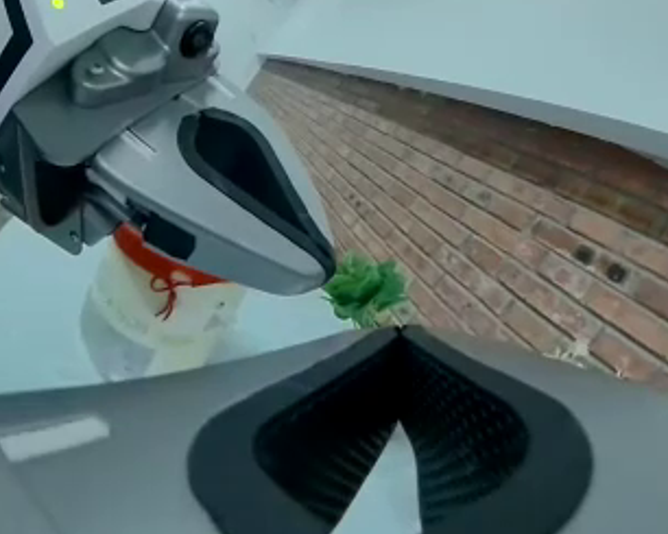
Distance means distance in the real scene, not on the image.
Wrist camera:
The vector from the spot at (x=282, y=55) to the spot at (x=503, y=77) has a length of 96.5 inches.
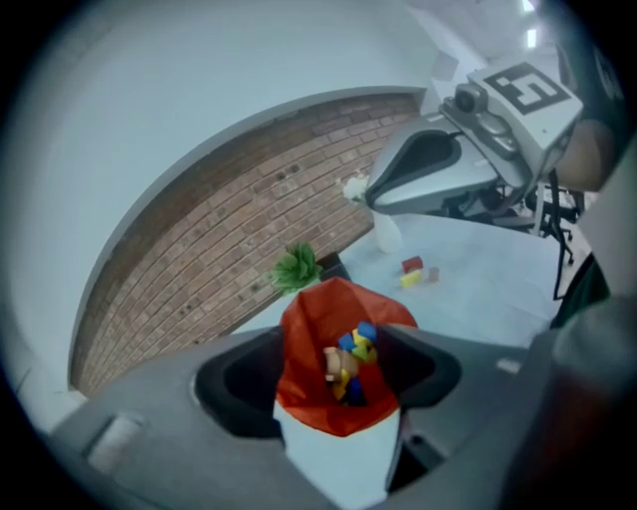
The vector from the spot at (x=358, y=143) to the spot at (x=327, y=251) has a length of 23.4 inches.
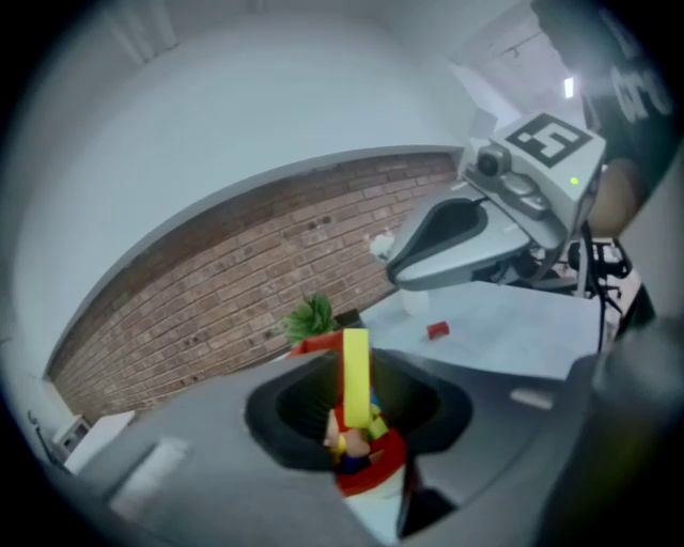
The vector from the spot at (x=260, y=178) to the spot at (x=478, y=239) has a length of 26.7 inches.
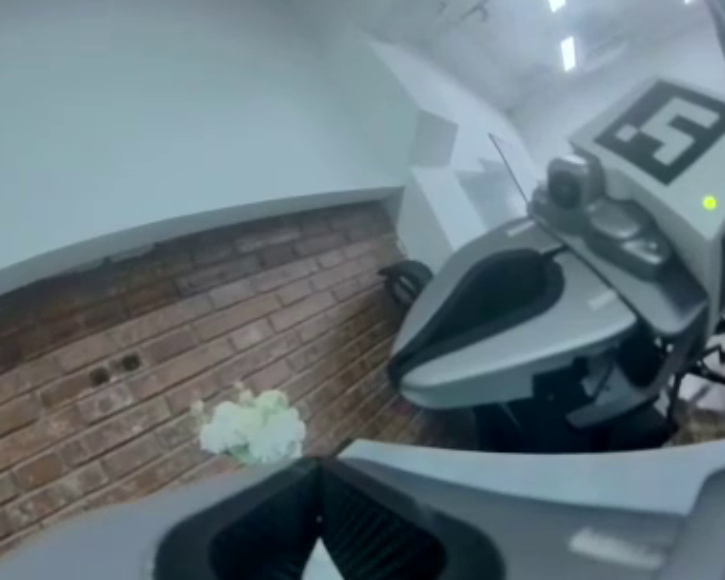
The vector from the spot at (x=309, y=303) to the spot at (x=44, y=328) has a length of 26.0 inches.
